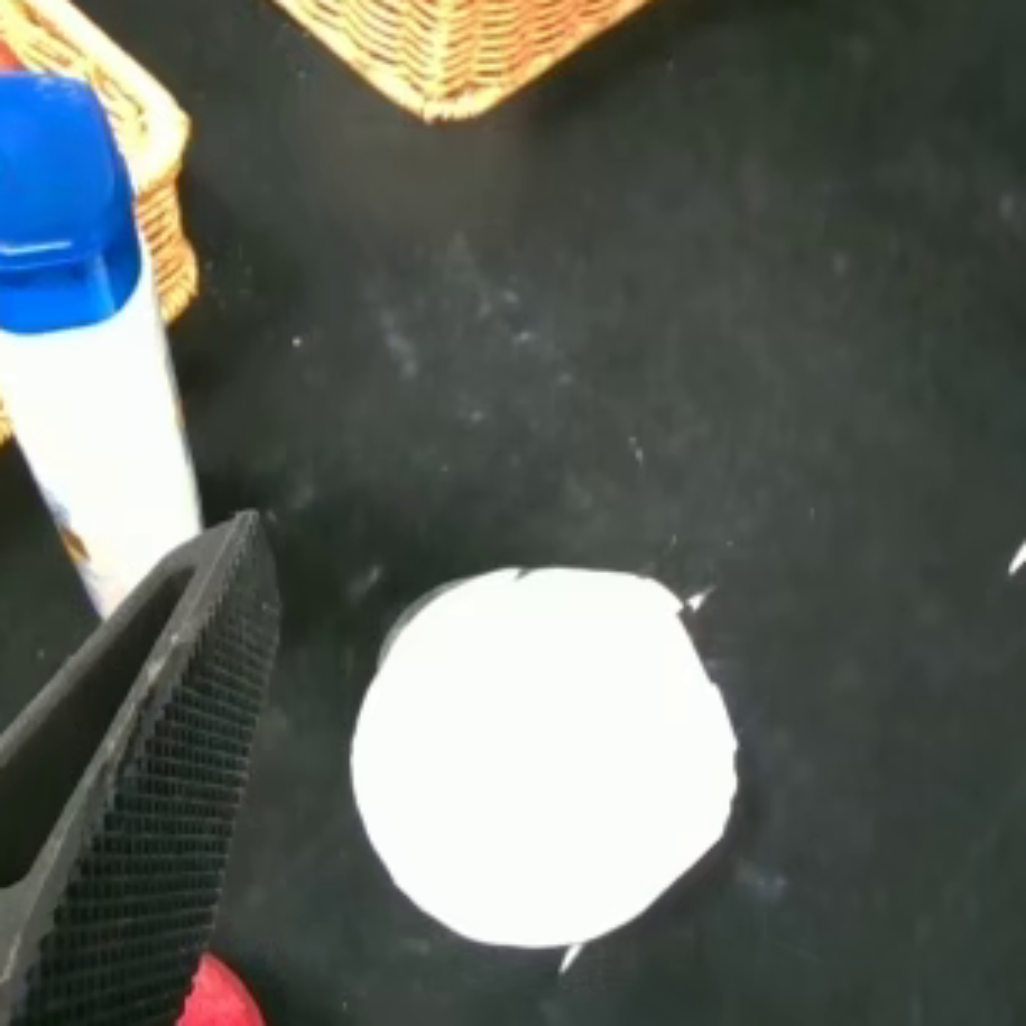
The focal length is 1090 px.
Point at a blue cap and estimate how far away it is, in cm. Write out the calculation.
Pixel: (21, 176)
Edge pixels: (7, 74), (44, 331)
Size in the image = √((44 - 7)² + (331 - 74)²) = 260 px
Actual size ≈ 4.3 cm
Depth = focal length × actual size / size in the image = 1090 × 4.3 / 260 = 18.0 cm
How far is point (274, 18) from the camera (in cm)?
42.1
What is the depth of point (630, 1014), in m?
0.297
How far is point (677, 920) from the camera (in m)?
0.311
